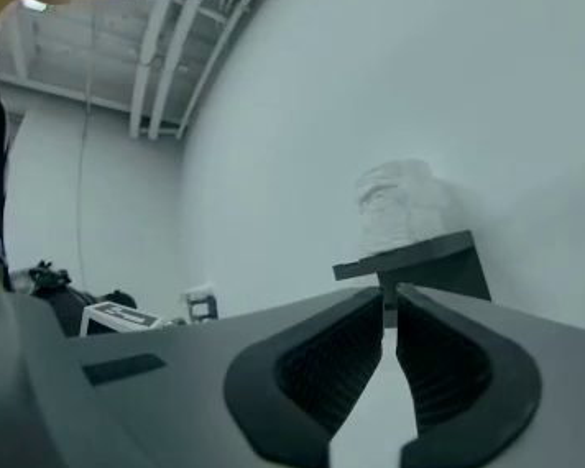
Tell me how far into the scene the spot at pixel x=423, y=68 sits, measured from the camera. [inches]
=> around 11.4 inches
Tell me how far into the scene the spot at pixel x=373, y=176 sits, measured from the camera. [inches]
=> around 10.8 inches
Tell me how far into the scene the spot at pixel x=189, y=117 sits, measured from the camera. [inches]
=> around 81.8 inches
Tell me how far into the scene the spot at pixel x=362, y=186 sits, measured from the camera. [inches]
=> around 11.4 inches
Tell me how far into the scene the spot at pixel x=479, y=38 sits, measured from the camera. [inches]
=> around 8.0 inches
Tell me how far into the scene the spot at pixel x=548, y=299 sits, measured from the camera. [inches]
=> around 7.3 inches
